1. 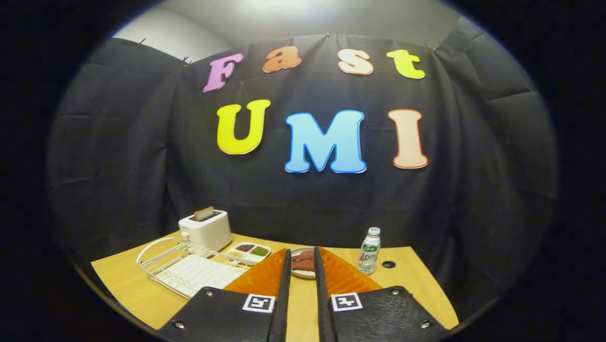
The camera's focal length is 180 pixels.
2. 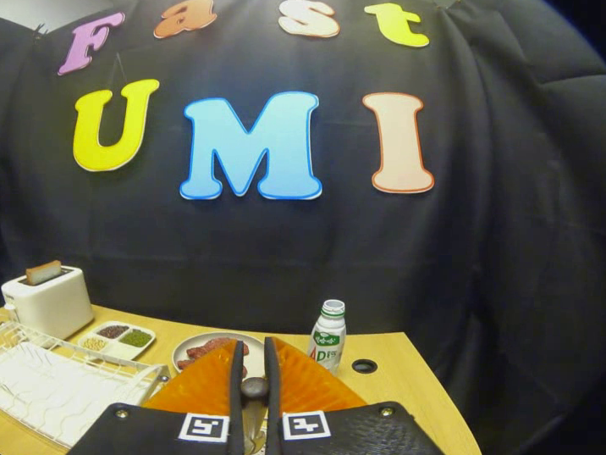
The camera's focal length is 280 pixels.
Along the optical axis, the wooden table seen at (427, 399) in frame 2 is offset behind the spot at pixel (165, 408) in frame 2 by 0.296 m.
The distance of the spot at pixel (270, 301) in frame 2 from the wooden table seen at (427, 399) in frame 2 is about 0.441 m.
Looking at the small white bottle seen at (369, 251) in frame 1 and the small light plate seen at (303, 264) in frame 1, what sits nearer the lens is the small white bottle.
